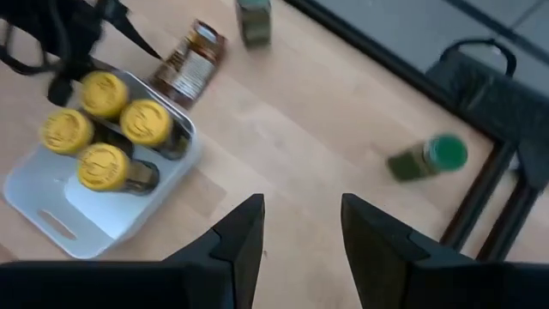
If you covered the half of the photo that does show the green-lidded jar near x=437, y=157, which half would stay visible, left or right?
Left
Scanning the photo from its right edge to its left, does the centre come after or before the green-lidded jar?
After
